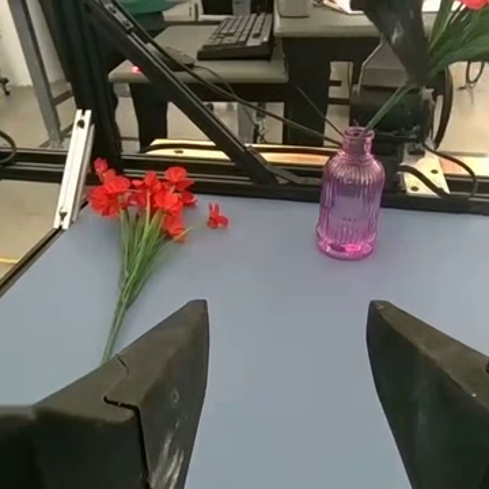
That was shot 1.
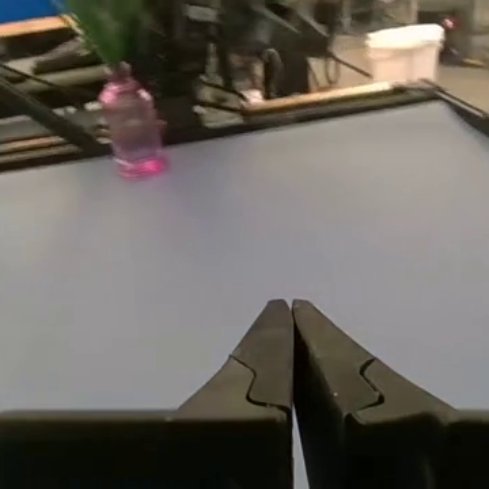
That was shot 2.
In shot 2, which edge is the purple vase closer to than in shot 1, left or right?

left

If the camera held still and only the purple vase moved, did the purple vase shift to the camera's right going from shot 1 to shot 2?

no

